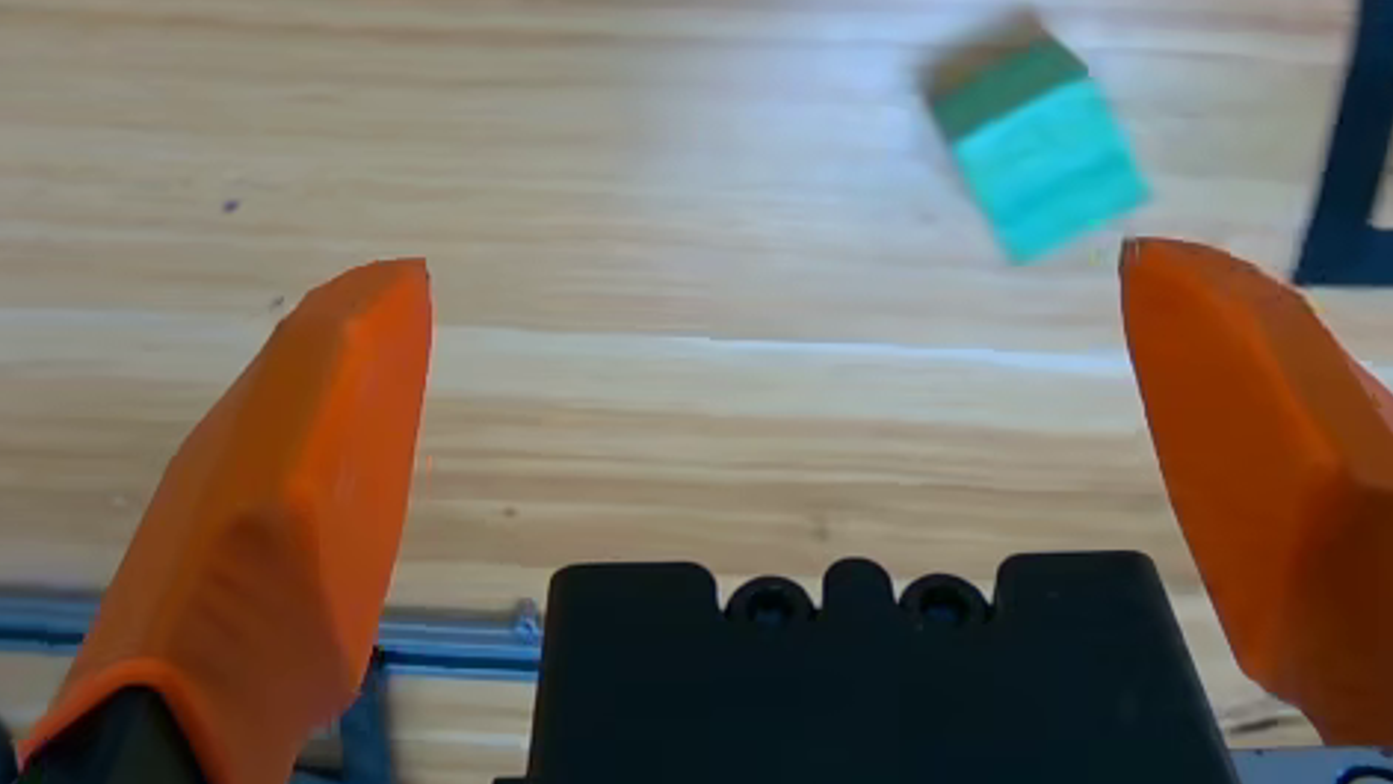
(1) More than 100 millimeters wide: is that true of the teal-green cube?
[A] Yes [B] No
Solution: B
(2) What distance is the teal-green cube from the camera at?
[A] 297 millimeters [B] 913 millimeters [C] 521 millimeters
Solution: A
